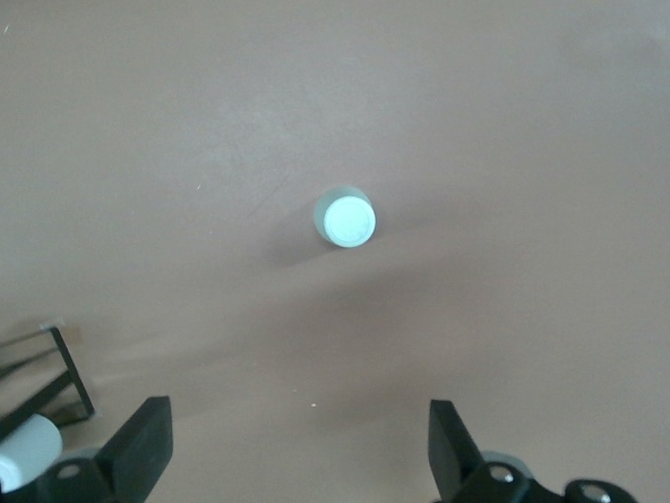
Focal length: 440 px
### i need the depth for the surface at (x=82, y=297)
55.7 centimeters.

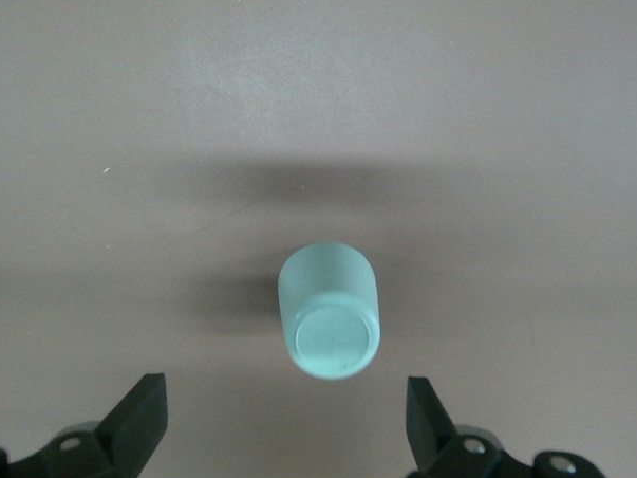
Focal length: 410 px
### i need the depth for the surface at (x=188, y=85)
28.1 centimeters.

